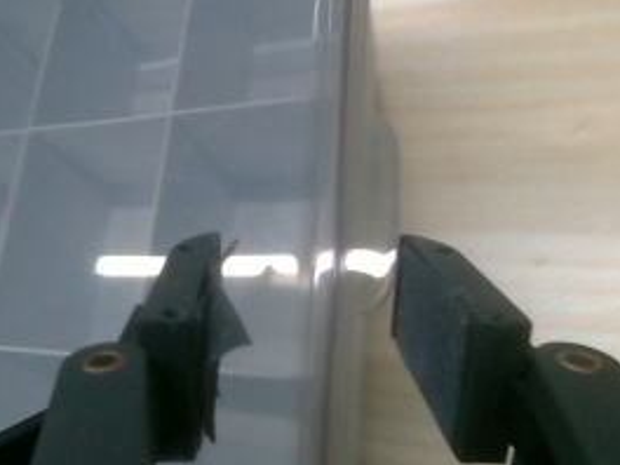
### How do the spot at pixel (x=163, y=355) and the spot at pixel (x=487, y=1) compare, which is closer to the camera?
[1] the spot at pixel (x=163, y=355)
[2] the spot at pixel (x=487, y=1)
1

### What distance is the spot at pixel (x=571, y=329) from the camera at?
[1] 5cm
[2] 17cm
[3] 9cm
2

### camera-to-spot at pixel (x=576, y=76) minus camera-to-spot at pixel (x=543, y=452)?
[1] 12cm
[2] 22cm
1

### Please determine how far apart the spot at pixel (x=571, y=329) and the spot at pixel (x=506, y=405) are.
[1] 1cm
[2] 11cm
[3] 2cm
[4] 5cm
2

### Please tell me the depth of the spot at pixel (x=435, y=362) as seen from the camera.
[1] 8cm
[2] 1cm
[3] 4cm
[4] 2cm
1

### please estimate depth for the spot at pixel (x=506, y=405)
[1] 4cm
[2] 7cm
2

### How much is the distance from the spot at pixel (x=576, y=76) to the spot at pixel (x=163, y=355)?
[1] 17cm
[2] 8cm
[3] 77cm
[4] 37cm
1

